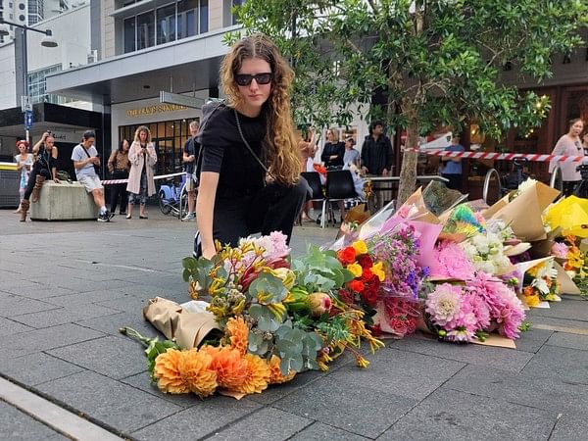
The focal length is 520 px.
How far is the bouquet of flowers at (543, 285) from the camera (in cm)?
366.0
